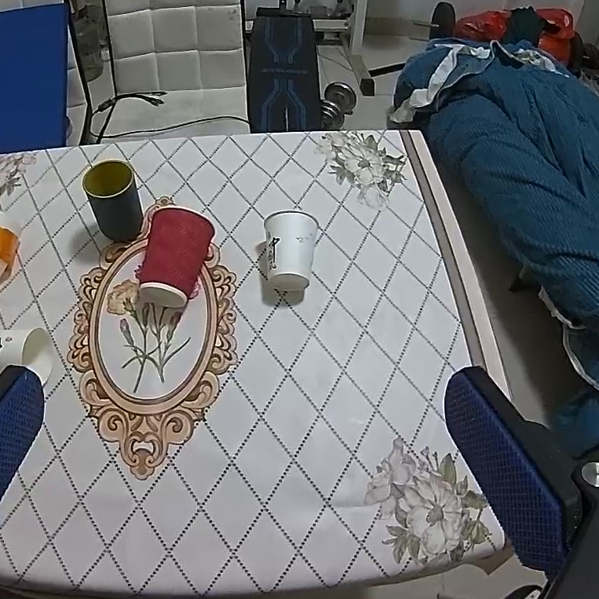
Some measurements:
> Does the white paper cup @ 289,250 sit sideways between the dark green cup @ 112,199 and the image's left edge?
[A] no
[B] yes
A
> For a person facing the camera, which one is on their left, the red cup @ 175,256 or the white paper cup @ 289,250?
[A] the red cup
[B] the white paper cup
B
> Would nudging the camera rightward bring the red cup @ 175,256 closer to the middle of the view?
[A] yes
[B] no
B
